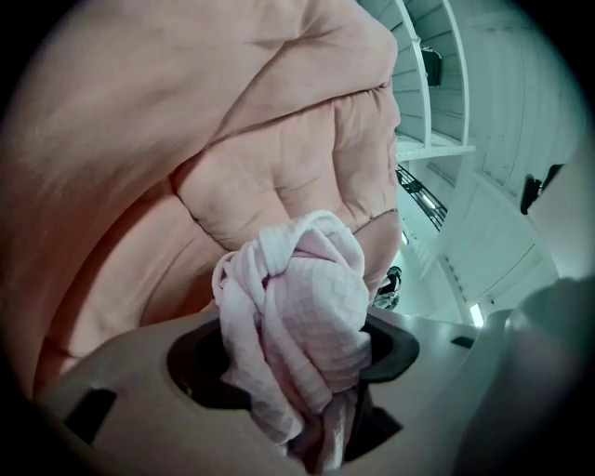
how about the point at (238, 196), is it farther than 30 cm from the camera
no
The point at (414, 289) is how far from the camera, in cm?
293.3 cm
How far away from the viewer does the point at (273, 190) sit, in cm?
22.8 cm
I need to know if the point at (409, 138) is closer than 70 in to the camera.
yes
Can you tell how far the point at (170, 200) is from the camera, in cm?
13.8 cm
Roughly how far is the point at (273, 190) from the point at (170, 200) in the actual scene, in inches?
6.0 in
